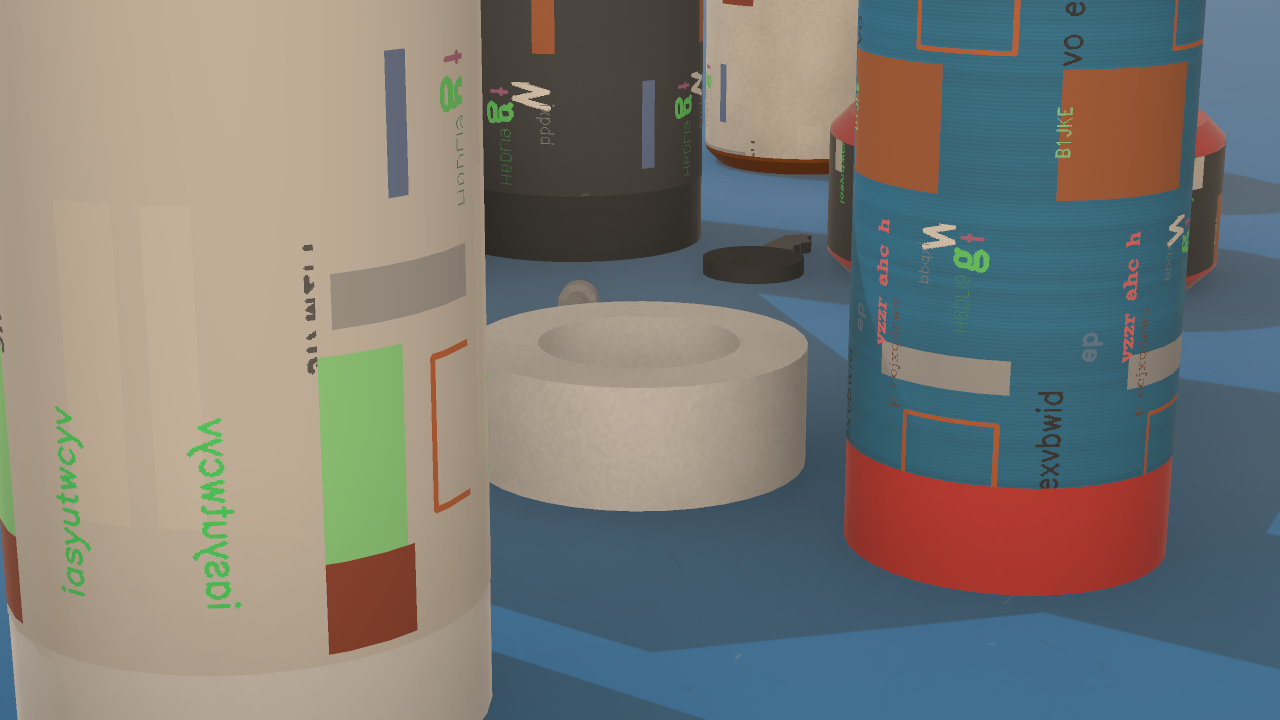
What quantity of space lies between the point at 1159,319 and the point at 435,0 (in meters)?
0.114

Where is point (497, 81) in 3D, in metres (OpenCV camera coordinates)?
(-0.032, -0.062, 0.468)

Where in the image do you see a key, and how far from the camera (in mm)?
(759, 261), 459 mm

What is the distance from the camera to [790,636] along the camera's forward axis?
0.876 ft

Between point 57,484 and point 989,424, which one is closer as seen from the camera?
point 57,484

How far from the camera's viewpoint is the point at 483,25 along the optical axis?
0.467m

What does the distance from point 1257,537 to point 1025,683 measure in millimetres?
66

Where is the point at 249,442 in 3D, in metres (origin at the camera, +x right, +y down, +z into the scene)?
(-0.039, 0.008, 0.212)

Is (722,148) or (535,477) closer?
(535,477)

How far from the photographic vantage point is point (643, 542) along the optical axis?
30.0cm

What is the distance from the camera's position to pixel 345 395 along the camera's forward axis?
21.5 centimetres

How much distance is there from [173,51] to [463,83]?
33 millimetres

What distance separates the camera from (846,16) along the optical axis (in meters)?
0.566

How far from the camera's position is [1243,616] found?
27.4 centimetres

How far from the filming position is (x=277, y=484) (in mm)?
214

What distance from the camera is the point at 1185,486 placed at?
0.324 meters

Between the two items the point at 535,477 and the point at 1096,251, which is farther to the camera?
the point at 535,477

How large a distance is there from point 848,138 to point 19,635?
256mm
